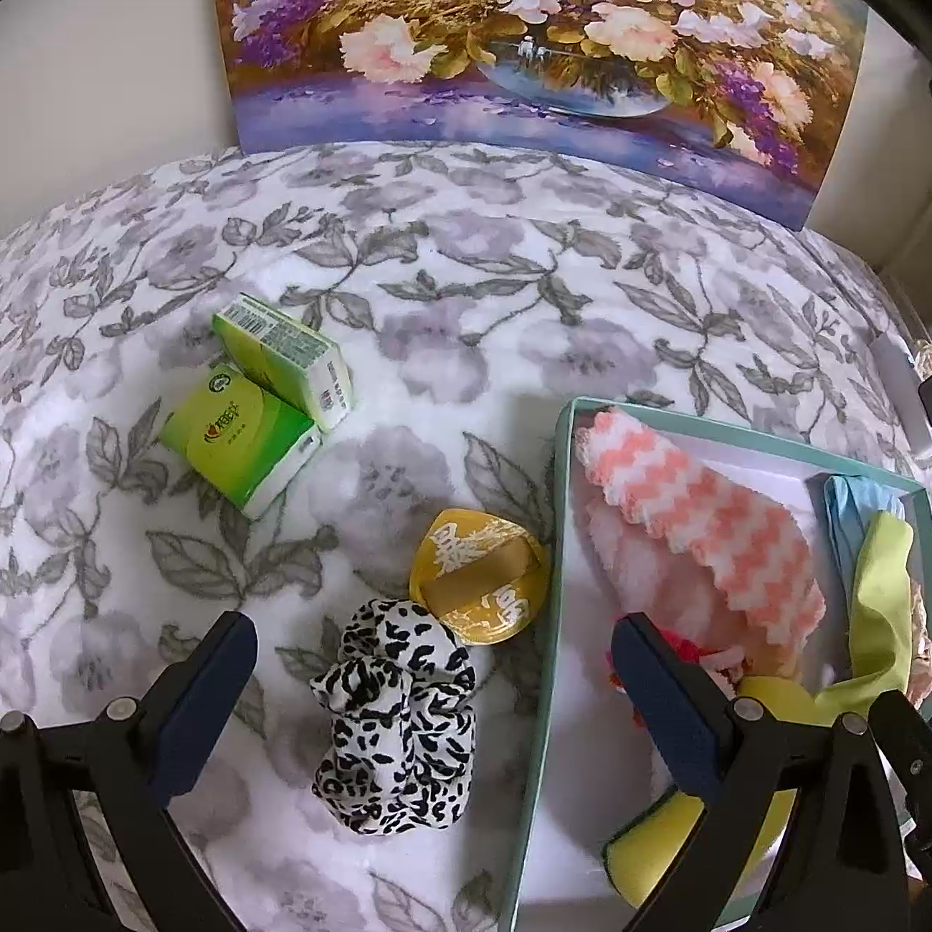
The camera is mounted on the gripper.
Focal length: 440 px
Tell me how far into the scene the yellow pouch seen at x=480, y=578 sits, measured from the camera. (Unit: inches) 6.2 inches
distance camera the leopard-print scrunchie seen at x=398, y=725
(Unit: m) 0.118 metres
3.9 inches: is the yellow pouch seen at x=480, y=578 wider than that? no
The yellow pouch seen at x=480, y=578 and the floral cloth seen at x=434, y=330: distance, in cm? 13.2 centimetres
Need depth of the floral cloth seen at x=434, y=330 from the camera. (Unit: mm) 219 millimetres
